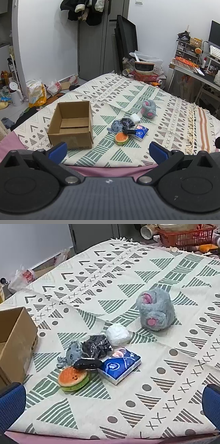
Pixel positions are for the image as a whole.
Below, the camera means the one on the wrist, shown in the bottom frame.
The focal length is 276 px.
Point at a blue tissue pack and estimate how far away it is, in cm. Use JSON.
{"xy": [119, 366], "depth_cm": 50.8}
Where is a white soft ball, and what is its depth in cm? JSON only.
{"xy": [117, 334], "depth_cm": 57.3}
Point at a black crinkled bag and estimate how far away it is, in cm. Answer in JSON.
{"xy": [97, 345], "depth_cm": 56.1}
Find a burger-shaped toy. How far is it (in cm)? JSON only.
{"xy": [73, 379], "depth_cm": 49.4}
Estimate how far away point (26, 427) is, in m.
0.440
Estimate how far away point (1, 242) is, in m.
1.631
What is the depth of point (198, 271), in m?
0.764
